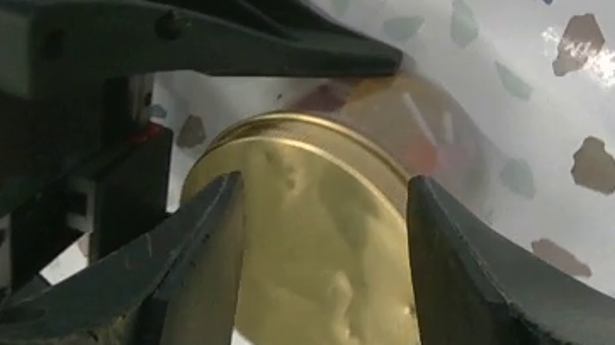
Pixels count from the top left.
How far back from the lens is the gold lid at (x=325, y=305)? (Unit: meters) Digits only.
0.191
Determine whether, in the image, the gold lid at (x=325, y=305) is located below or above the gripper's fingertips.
below
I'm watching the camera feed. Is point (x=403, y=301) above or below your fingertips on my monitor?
below
